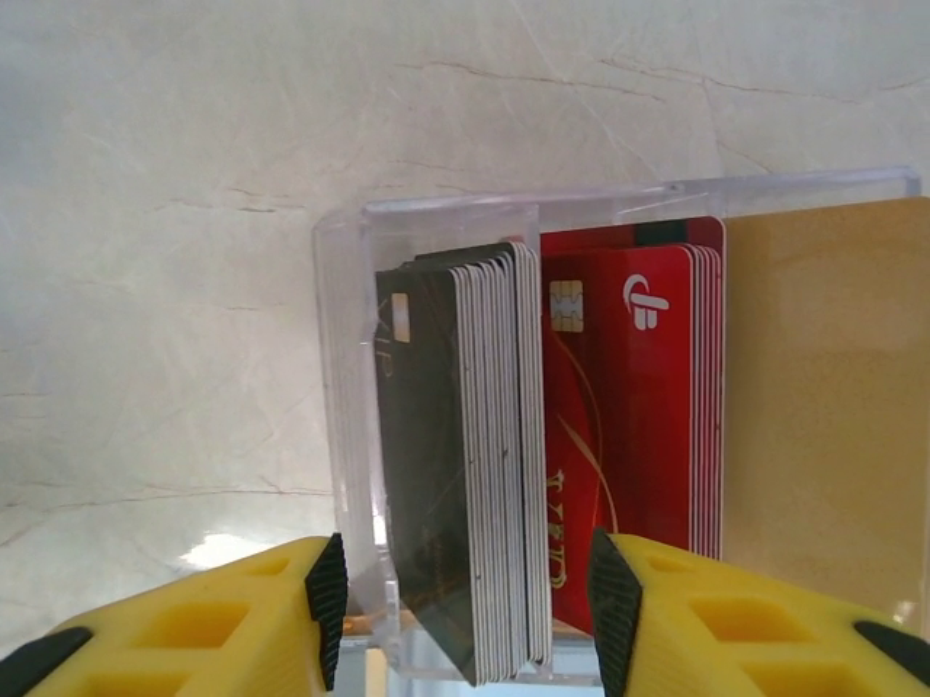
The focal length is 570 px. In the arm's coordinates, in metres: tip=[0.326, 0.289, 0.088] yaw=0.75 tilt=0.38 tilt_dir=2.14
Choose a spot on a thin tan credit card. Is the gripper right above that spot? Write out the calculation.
Thin tan credit card: at (829, 291)
Going straight down, the gripper lands at: (460, 525)
Offset right in the picture ~ 0.064 m
Offset up in the picture ~ 0.044 m
Picture right, in the arm's axes = (cos(yaw), sin(yaw)) = (cos(0.75), sin(0.75)) = (0.732, 0.682)
Picture up, in the arm's axes = (-sin(yaw), cos(yaw)) = (-0.682, 0.732)
Move = offset right * picture right + offset up * picture up = 0.064 * (0.732, 0.682) + 0.044 * (-0.682, 0.732) = (0.017, 0.076) m
Target = tip + move = (0.326, 0.289) + (0.017, 0.076) = (0.343, 0.365) m
Length of the move = sqrt(0.017**2 + 0.076**2) = 0.078 m
Lined up (within 0.02 m)? 0.078 >= 0.02, so no
